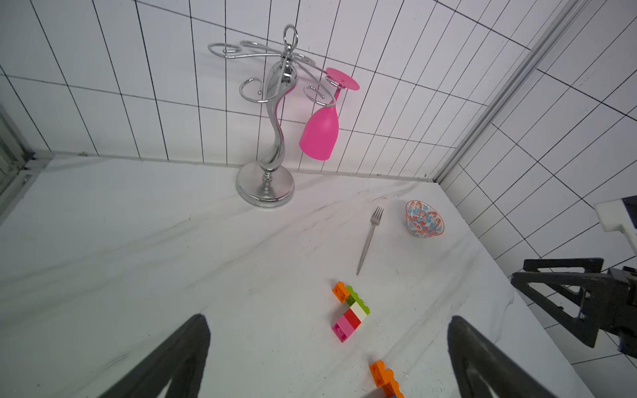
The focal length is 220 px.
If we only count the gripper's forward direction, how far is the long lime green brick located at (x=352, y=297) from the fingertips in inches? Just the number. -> 9.7
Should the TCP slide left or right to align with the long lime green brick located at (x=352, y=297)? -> right
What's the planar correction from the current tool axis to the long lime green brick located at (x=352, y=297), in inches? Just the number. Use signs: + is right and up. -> (1.8, -10.6)
